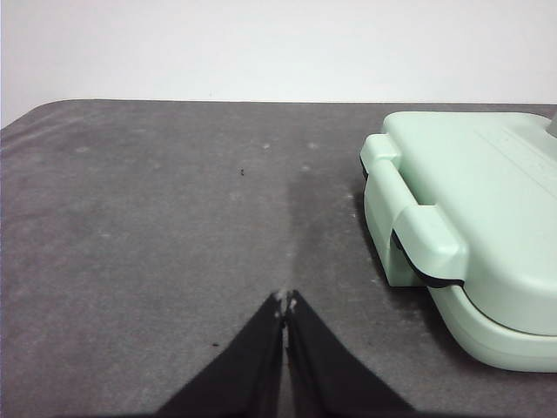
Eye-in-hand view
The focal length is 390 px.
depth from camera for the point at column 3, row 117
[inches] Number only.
27.1

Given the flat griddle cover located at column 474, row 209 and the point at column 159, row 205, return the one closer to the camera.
flat griddle cover located at column 474, row 209

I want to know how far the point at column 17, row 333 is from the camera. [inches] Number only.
10.2

